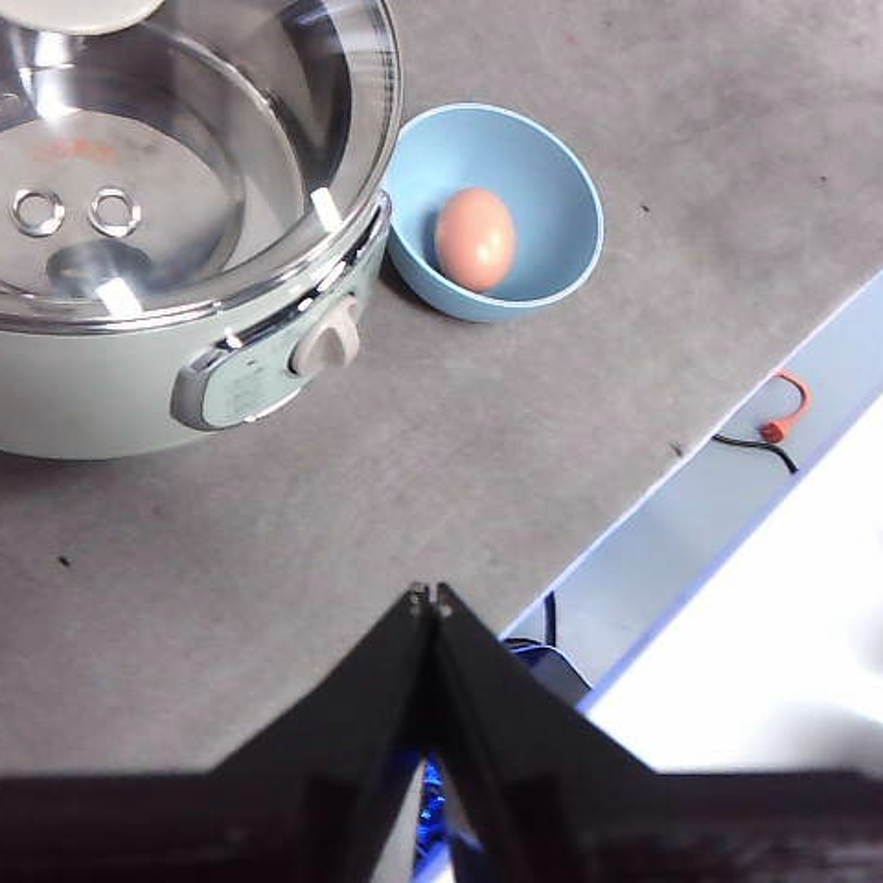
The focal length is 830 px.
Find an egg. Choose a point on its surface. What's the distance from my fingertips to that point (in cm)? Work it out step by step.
Where the fingertips would meet: pixel (429, 611), depth: about 13.3 cm
Egg: pixel (475, 225), depth: about 43.1 cm
Ahead = object depth - fingertip depth = 43.1 - 13.3 = 29.8 cm
Right of the fingertips: about 2.4 cm
Down from the fingertips: about -13.9 cm
Total distance = sqrt(ahead^2 + right^2 + down^2) = sqrt(29.8^2 + 2.4^2 + (-13.9)^2) = 33.0 cm
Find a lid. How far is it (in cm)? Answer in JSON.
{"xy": [151, 170], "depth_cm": 40.4}
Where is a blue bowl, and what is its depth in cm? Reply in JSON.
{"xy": [455, 148], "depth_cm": 45.1}
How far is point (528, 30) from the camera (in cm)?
54.7
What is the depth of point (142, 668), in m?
0.35
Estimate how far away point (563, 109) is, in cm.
53.1
